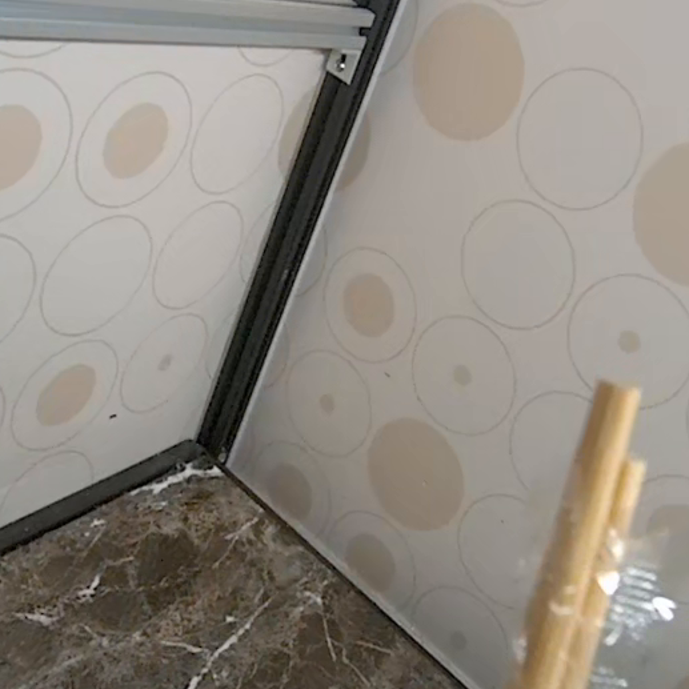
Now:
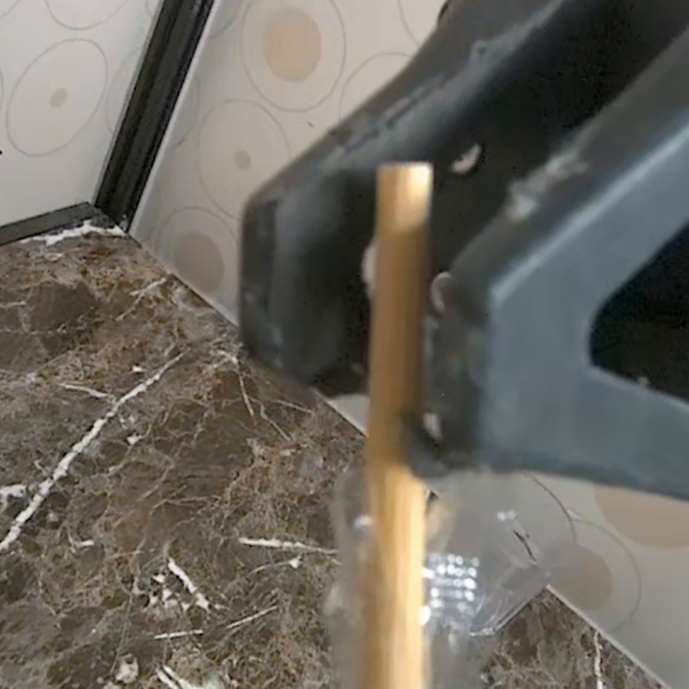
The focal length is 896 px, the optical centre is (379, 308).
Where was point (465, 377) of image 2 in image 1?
moved
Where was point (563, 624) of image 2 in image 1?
out of view
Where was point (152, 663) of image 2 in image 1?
out of view
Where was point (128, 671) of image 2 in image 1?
out of view
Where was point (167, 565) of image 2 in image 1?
out of view
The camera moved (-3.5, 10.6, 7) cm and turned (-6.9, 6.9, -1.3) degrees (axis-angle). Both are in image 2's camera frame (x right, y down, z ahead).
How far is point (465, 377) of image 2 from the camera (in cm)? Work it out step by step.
Same point in image 1: it moved, so can't triangulate
Estimated depth ≈ 7.1 cm
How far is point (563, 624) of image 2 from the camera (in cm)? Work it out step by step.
Same point in image 1: out of view, so can't triangulate
Estimated depth ≈ 69.8 cm
